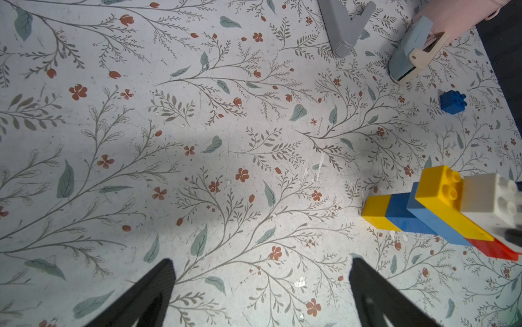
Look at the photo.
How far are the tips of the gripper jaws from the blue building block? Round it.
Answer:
I'd put it at 18 cm.
